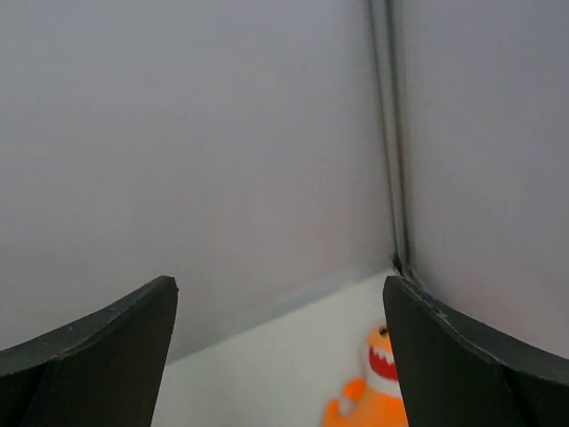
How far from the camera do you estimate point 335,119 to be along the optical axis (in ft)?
1.786

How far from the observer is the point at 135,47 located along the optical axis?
1.377 ft

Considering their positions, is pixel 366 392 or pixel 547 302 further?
pixel 366 392

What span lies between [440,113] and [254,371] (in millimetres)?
484

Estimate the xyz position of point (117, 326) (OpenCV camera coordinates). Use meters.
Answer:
(-0.039, 0.026, 0.096)

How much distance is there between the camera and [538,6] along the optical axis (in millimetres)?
290

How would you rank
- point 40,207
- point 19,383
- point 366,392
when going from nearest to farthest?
1. point 19,383
2. point 40,207
3. point 366,392

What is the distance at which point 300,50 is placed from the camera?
1.549 feet

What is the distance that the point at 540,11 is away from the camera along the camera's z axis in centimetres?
28.9

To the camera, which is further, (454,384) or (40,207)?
(40,207)

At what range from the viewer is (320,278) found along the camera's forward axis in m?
0.760

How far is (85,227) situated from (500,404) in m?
0.552

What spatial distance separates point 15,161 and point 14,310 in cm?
25.4

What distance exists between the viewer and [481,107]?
0.385 m

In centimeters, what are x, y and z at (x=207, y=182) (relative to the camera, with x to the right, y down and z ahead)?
(-10.1, -4.1, 54.9)

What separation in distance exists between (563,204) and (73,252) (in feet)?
1.837

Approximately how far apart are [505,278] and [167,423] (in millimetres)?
546

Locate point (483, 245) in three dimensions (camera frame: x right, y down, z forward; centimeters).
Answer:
(23.8, 3.8, 48.7)

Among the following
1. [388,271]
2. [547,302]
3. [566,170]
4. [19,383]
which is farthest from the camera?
[388,271]

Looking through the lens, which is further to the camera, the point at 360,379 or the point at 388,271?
the point at 388,271

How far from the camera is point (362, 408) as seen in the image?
1.805ft

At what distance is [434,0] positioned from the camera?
0.392m

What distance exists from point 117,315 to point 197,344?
0.680 metres
